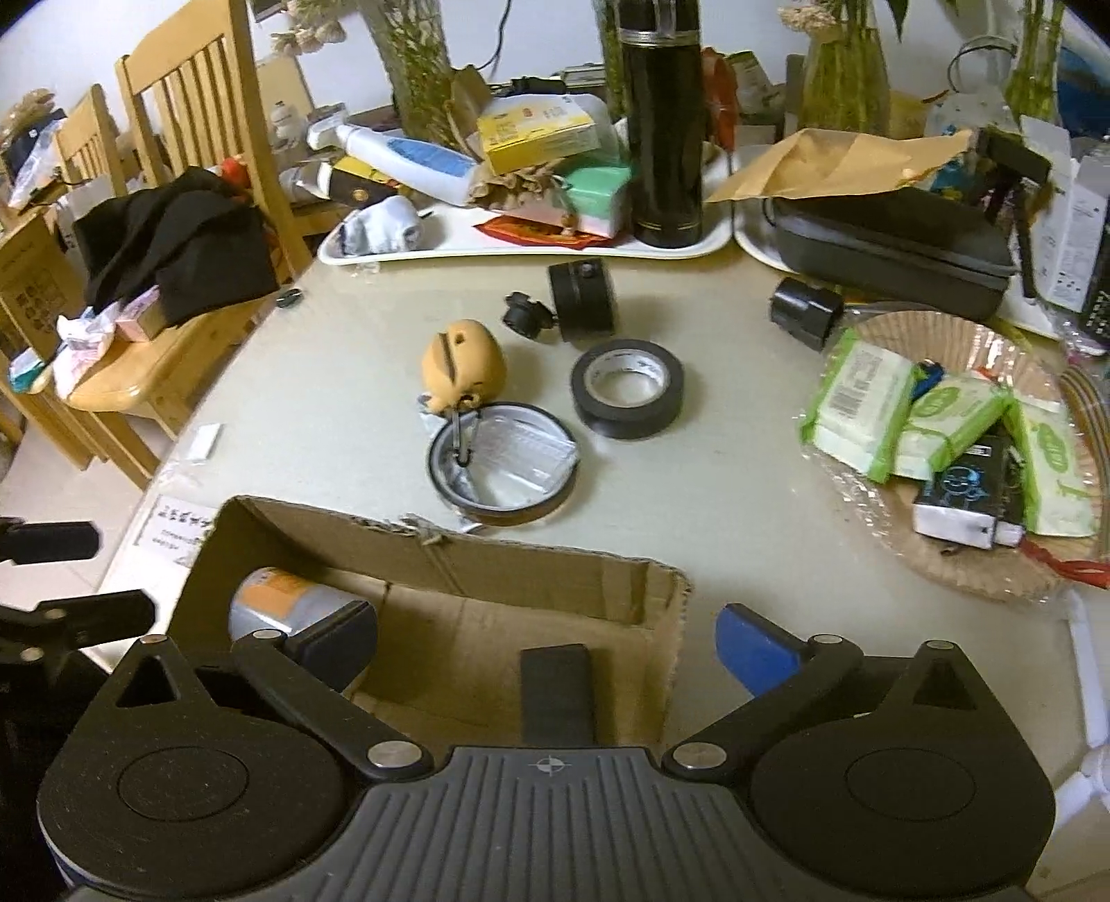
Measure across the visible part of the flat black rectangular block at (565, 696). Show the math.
Real span: about 3.3 cm
Opposite edges: (520, 700), (594, 695)
Span in pixels = sqrt((594 - 520)^2 + (700 - 695)^2) = 74 px
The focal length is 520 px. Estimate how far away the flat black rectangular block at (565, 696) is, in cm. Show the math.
Distance from the camera = focal length * real span / span in pixels = 520 * 3.3 / 74 = 23.2 cm
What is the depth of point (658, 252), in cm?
39.7
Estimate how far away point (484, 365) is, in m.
0.319
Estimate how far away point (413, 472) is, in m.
0.329
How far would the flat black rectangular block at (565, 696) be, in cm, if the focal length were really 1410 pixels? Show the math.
Distance from the camera = focal length * real span / span in pixels = 1410 * 3.3 / 74 = 62.9 cm
